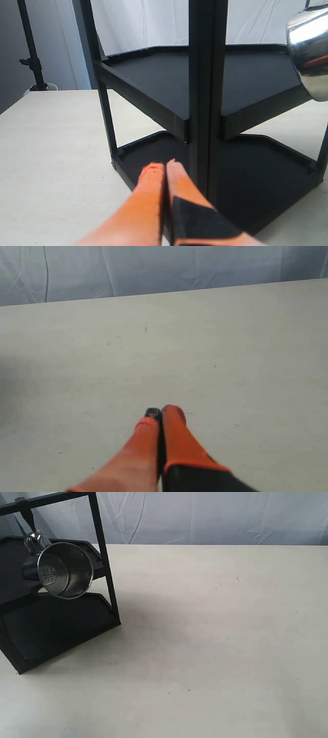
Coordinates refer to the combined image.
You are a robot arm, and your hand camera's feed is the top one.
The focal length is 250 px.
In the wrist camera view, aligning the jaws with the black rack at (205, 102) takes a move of one inch to the right and zero inches up.
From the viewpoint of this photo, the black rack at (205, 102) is seven inches away.
